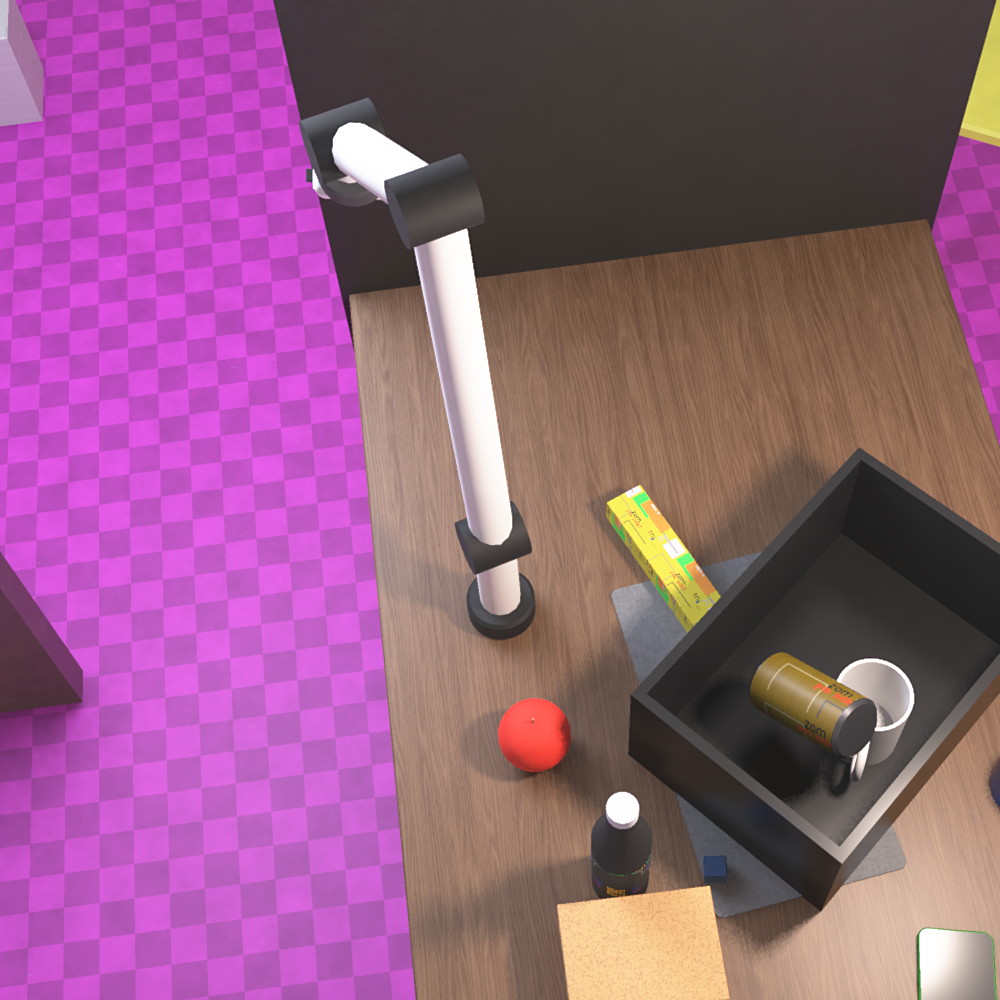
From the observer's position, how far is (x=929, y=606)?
1.850m

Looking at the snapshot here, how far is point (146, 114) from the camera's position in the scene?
3.418 metres

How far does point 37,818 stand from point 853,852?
157.0 cm

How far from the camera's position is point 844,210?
6.834ft

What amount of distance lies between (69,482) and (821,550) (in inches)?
63.24

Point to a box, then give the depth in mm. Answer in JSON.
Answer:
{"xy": [662, 556], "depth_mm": 1857}

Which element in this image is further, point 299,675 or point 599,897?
point 299,675

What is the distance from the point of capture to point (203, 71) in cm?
346.8

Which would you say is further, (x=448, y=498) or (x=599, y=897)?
(x=448, y=498)

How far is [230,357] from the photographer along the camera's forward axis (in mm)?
3105

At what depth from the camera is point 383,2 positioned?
169.0 cm

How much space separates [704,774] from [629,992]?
225 mm

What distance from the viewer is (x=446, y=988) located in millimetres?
1675

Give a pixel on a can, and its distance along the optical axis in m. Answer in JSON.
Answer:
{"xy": [813, 705], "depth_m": 1.632}

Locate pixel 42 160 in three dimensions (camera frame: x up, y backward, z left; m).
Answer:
(0.698, -3.371, 0.941)

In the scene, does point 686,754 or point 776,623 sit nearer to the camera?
point 686,754

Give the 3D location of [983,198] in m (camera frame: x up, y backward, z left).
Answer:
(0.588, -3.194, -0.942)

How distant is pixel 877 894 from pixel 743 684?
0.871ft

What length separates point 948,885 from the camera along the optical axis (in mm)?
1698
